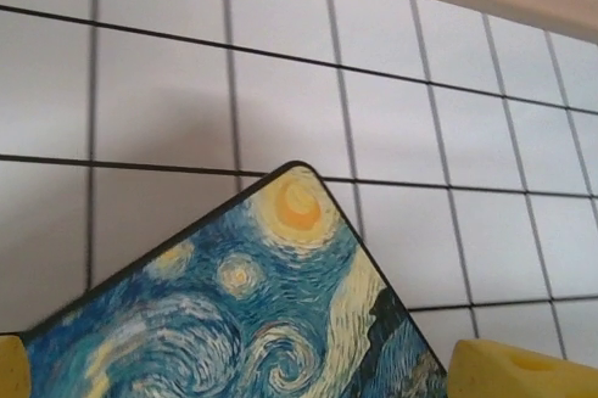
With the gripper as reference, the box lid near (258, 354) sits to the right.
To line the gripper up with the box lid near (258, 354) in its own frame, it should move 1.0 centimeters to the right and 9.2 centimeters down.
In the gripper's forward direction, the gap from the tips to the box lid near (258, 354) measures 9.2 centimeters.
